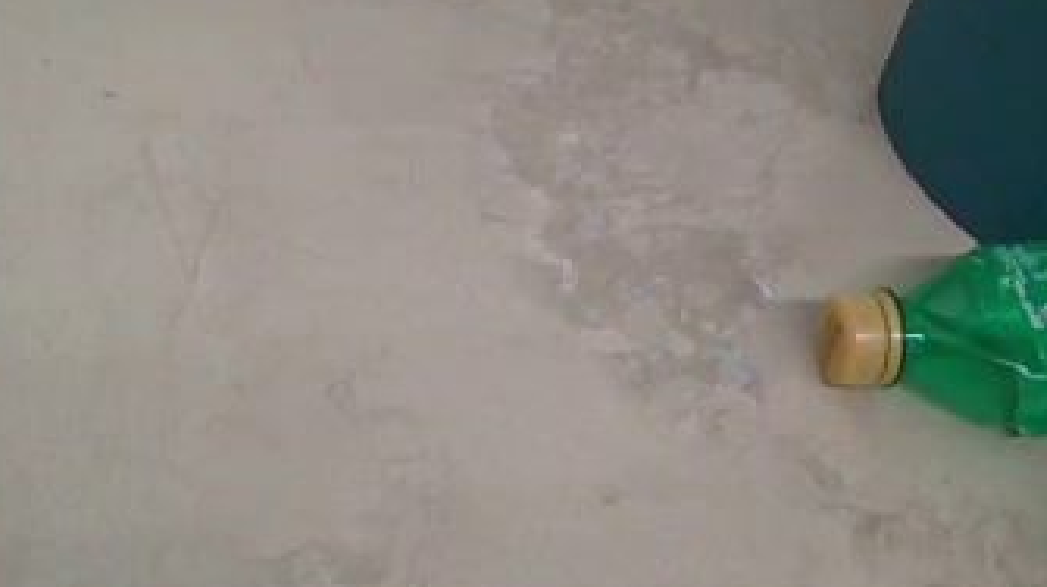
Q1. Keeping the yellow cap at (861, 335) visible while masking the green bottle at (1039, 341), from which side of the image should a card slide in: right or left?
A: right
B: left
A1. A

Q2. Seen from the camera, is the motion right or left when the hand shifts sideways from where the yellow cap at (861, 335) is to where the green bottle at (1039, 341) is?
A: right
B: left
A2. A

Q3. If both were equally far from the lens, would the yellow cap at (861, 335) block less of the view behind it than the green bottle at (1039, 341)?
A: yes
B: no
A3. A

